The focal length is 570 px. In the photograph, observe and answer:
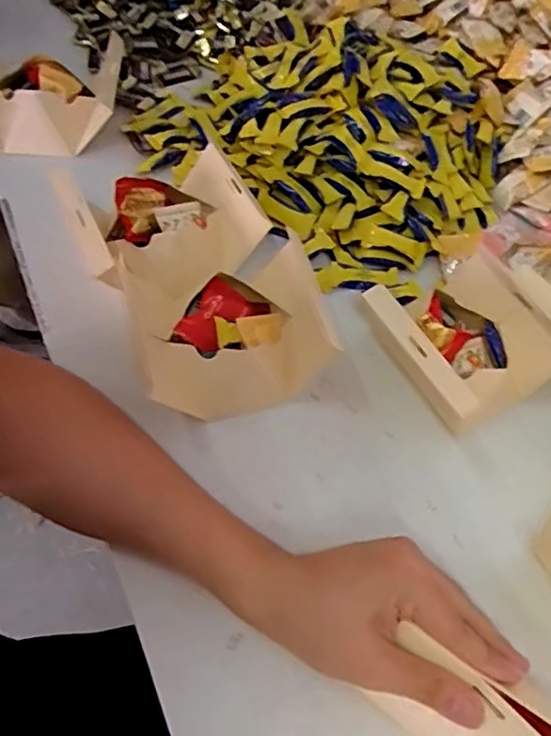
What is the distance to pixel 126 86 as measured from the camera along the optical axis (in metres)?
0.674

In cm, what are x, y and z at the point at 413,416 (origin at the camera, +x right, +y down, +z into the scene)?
(11.7, 4.1, 48.1)

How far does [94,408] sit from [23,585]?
0.787 meters

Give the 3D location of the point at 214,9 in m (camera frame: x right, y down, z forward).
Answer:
(-0.080, -0.470, 0.742)

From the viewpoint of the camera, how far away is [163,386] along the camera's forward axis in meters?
0.452

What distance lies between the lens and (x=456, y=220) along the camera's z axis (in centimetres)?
59.1

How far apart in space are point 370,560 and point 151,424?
7.84 inches

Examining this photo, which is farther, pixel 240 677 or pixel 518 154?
pixel 518 154

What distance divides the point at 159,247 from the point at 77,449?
0.206 metres

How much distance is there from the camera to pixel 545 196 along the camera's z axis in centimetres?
61.9

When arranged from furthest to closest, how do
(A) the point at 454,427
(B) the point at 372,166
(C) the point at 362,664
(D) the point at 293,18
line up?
(D) the point at 293,18 > (B) the point at 372,166 > (A) the point at 454,427 > (C) the point at 362,664

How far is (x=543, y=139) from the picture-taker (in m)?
0.619

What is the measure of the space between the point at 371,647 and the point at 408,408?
0.700 ft

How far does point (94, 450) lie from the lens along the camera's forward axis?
14.37 inches

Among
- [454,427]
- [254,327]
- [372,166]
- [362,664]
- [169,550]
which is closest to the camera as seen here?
[362,664]

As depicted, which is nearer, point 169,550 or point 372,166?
point 169,550

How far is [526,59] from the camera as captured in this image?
65.3 centimetres

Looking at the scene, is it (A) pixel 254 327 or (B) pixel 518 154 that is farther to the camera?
(B) pixel 518 154

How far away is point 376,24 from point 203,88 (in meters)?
0.253

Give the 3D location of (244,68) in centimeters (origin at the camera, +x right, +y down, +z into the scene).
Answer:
(-3.7, -35.4, 66.8)

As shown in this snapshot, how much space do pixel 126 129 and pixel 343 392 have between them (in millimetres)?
392

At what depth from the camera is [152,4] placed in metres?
0.754

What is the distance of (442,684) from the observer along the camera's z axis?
12.66 inches
